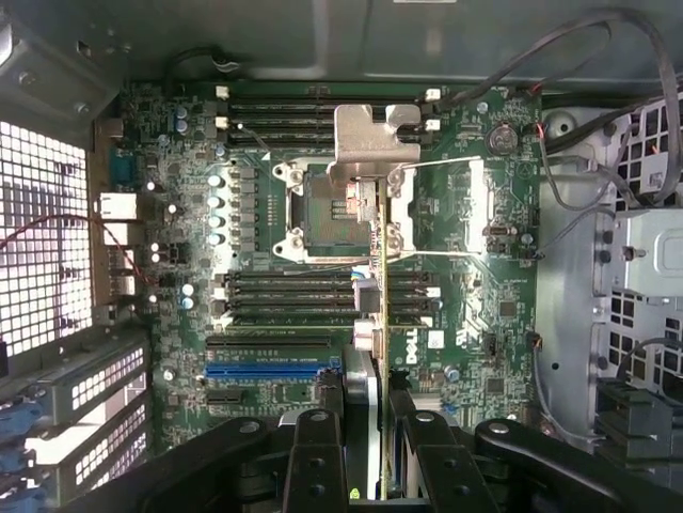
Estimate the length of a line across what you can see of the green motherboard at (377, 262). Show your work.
Physical size: about 28.0 cm
Endpoints: (144, 267), (532, 259)
Size in the image = sqrt((532 - 144)^2 + (267 - 259)^2) = 388 px
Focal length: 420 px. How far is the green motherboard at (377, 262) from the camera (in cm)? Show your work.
Distance from the camera = focal length * physical size / size in the image = 420 * 28.0 / 388 = 30.3 cm
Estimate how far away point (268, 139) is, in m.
0.30
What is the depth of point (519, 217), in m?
0.31
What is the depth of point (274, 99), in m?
0.30
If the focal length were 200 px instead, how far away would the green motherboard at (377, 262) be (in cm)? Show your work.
Distance from the camera = focal length * physical size / size in the image = 200 * 28.0 / 388 = 14.4 cm
